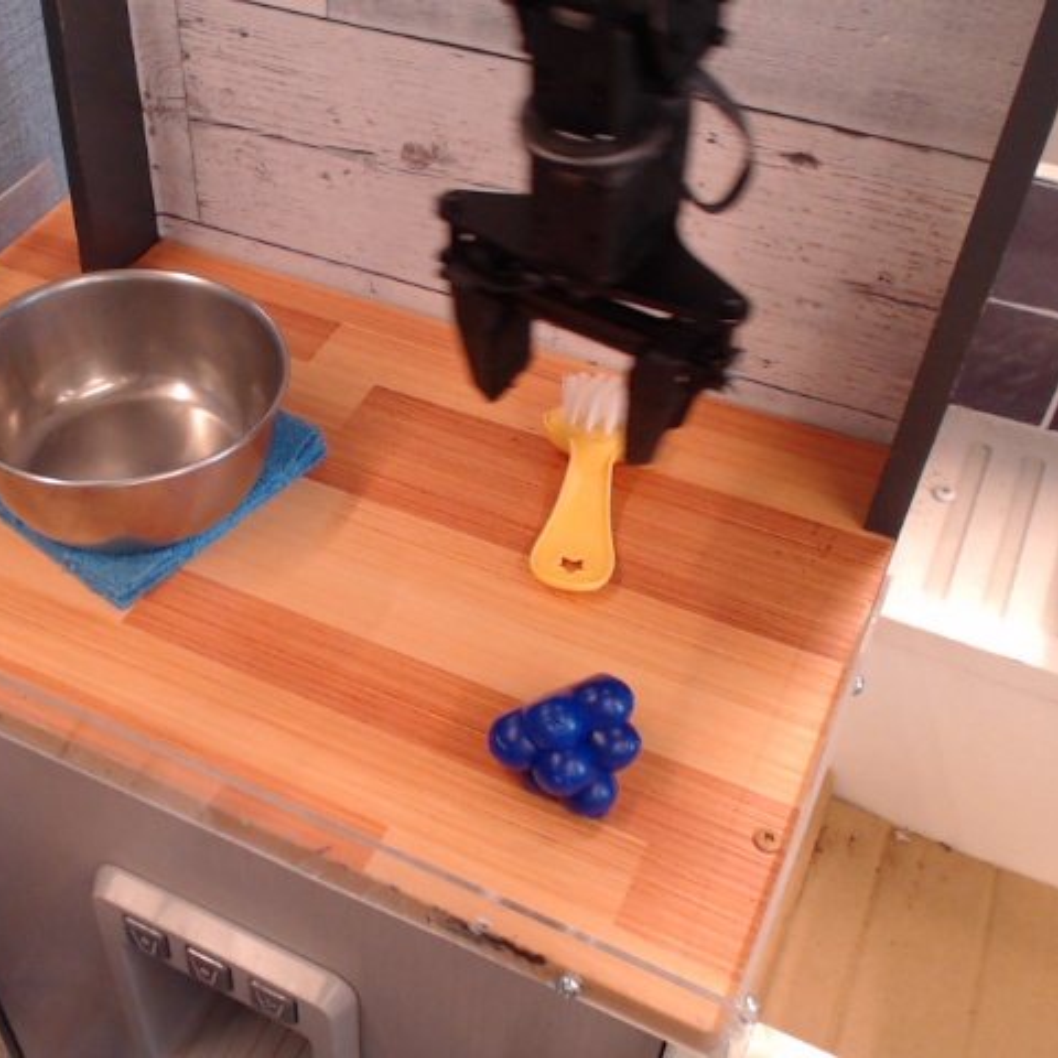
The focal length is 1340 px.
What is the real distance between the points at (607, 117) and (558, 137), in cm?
1.5
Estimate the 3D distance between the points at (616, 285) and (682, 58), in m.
0.067
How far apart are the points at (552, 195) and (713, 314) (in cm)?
5.6
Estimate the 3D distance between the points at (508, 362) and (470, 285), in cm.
4.3
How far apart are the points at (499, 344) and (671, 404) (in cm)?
6.8
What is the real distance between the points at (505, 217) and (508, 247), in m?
0.014
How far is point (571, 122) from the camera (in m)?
0.356
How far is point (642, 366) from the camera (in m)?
0.393
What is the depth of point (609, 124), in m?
0.349
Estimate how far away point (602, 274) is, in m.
0.385
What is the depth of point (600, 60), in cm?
33.8
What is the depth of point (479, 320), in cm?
42.6
